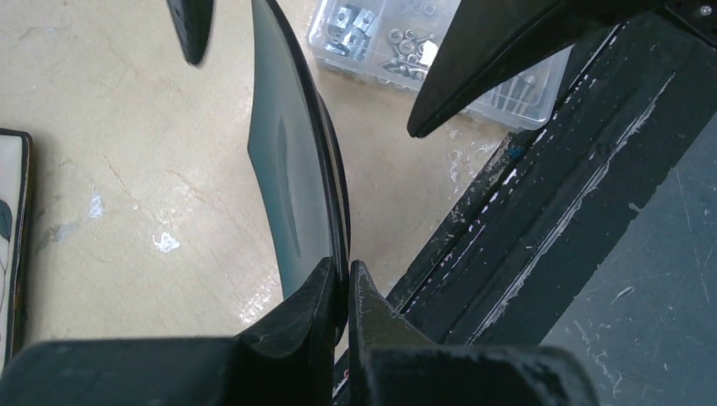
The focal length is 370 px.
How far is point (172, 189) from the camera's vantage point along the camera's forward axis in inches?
12.43

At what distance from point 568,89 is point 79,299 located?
0.469 metres

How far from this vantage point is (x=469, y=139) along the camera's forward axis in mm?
326

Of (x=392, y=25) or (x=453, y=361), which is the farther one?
(x=392, y=25)

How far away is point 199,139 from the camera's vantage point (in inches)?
12.52

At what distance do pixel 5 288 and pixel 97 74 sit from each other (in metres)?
0.191

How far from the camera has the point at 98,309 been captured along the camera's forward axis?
31.0cm

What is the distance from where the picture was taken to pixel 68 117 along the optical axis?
12.39 inches

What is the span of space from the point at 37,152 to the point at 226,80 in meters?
0.174

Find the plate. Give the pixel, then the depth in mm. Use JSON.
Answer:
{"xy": [296, 161], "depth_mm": 164}

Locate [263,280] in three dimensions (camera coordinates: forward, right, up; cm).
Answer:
(31.6, -8.6, -6.6)

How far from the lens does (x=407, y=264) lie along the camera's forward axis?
0.321 metres

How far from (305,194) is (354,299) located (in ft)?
0.241

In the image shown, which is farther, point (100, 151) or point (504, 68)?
point (100, 151)

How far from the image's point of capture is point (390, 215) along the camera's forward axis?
32.2cm

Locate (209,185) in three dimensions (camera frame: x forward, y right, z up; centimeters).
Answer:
(31.7, -13.4, 1.7)

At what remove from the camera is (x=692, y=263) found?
0.320 metres

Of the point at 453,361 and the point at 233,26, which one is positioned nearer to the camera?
the point at 453,361
